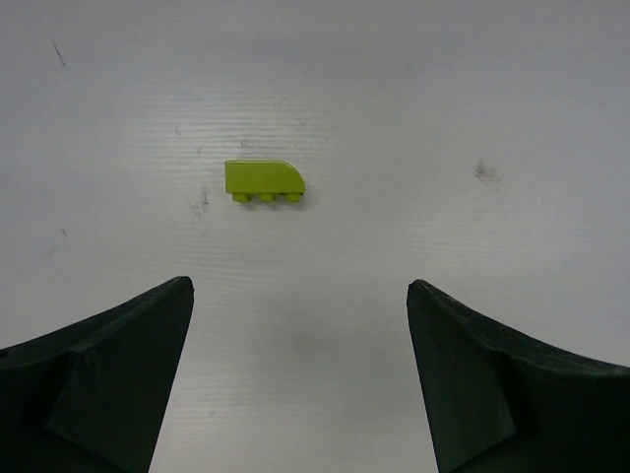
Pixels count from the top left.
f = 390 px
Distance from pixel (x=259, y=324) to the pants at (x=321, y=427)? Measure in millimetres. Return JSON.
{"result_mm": null}

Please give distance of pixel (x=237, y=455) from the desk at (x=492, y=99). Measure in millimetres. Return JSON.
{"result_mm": 304}

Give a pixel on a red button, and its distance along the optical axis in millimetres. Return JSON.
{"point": null, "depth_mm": null}

